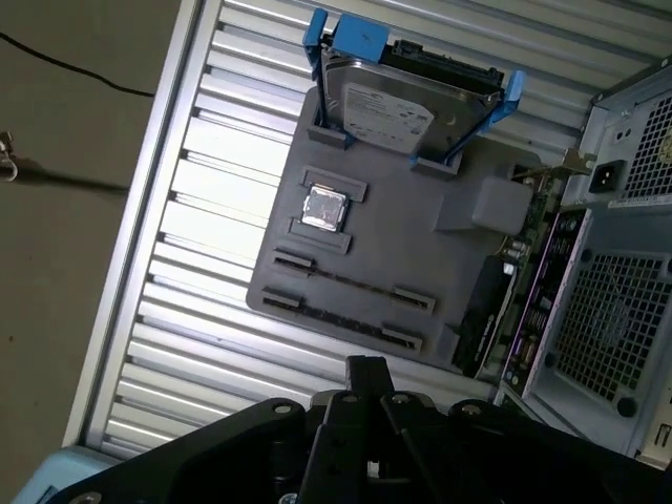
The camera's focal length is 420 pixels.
Query: How far off is the grey holder at column 420, row 242 from whoever took this picture? No need to be exact.
Result: It's roughly 368 millimetres from the lens.
Query: From where this photo was taken, how far away is the metal bracket at column 574, row 162? No need to be exact.
Result: Somewhere near 247 millimetres.
Query: What is the distance between the camera and the ram at column 347, row 281? No need to be exact.
Result: Roughly 370 millimetres.
Query: For my depth test, please say which of pixel column 244, row 341 and pixel column 616, row 353 is the farther object.
Result: The more distant is pixel column 244, row 341.
Query: I'm checking: pixel column 377, row 369 further than 80 millimetres from the camera? (yes/no)
Result: Yes
Query: What's the z-distance of pixel column 434, row 322 from the camera? No need to be exact.
Result: About 372 millimetres.
Query: How do pixel column 436, row 392 and pixel column 647, row 171 compare, which is closer to the camera?
Result: Pixel column 647, row 171, by the look of it.
